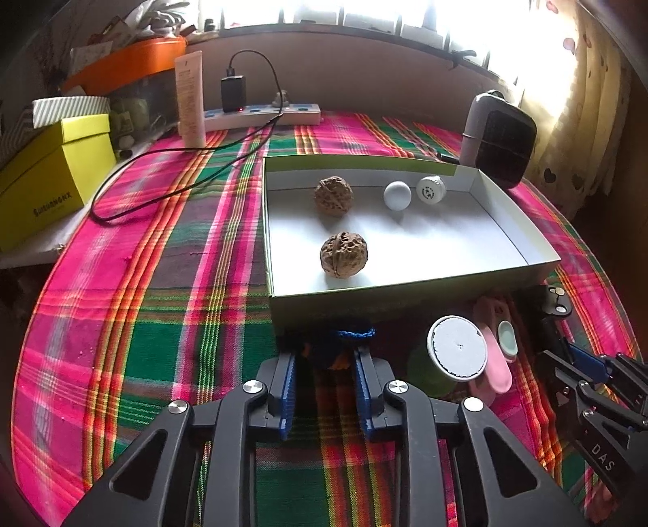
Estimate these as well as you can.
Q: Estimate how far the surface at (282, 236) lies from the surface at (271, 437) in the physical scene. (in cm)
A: 13.9 centimeters
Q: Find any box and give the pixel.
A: (405, 302)
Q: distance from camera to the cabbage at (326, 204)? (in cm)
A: There isn't a cabbage in this view.
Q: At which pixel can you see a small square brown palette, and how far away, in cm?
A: This photo doesn't show any small square brown palette.
